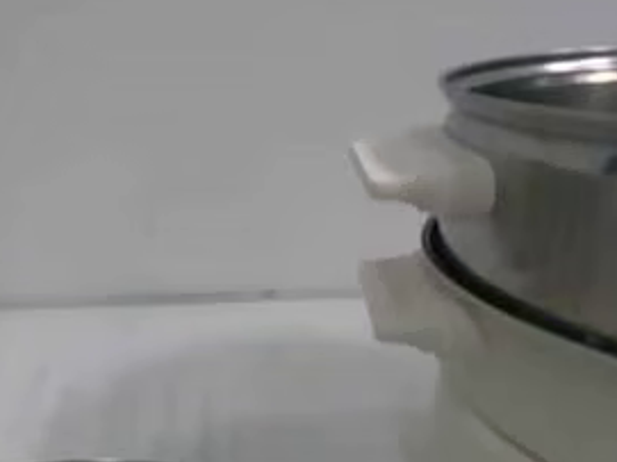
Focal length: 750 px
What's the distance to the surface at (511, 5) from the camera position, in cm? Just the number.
64.3
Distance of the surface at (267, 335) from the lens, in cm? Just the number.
60.6
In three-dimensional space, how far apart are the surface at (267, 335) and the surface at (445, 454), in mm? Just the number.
263
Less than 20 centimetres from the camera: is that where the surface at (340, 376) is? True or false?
False
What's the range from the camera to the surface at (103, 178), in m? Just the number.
0.641
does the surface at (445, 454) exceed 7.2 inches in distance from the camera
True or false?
True
